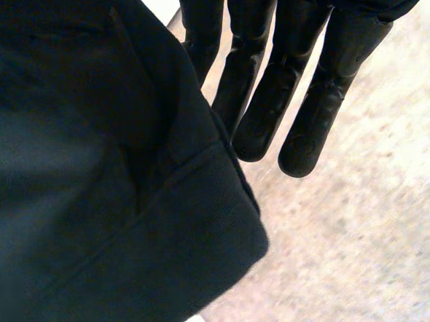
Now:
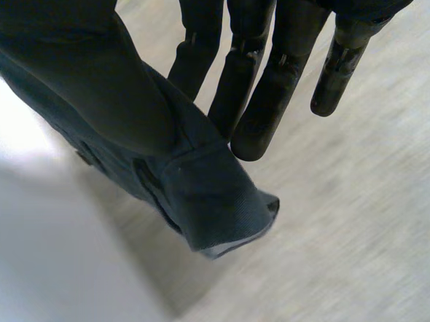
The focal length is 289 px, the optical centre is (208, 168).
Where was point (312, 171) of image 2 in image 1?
[322, 214]
